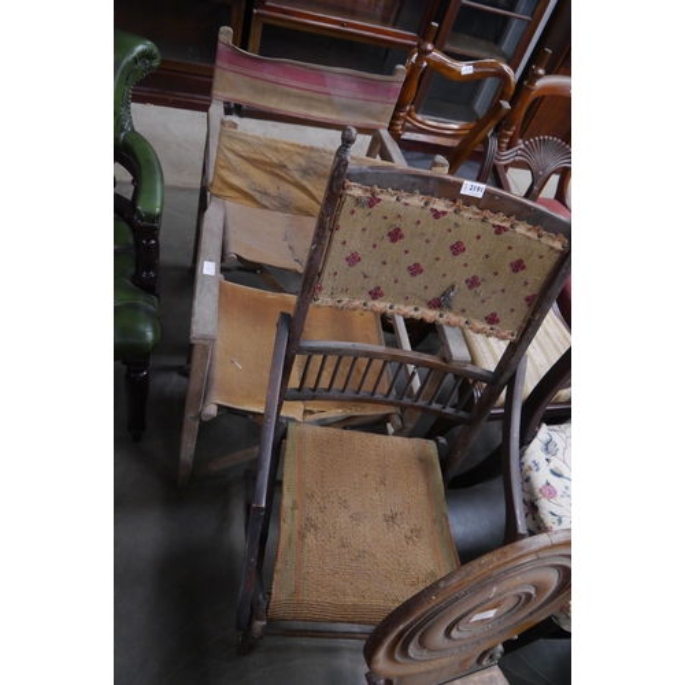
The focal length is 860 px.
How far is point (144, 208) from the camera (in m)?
1.811
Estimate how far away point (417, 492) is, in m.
1.741
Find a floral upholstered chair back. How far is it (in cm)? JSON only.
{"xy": [434, 262], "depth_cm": 151.4}
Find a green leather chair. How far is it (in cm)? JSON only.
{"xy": [134, 228], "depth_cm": 184.6}
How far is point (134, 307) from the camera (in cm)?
182.7
